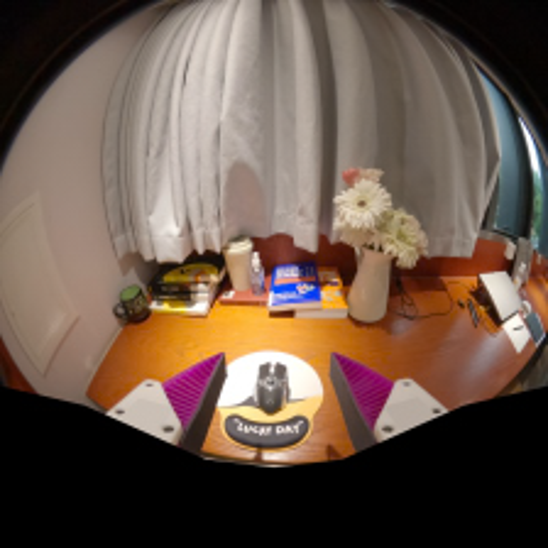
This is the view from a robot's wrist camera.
The estimated depth of point (292, 446) from the camera is 0.29 m.
By my estimate, point (355, 106) is 0.37 m from the camera.
Between point (121, 196) and point (439, 187), the object deeper in the scene is point (121, 196).
Point (238, 189) has a depth from the camera of 0.51 m.
For point (282, 285) versus point (155, 360), the deeper object is point (282, 285).
The distance from point (282, 285) to point (121, 196) is 0.58 m.
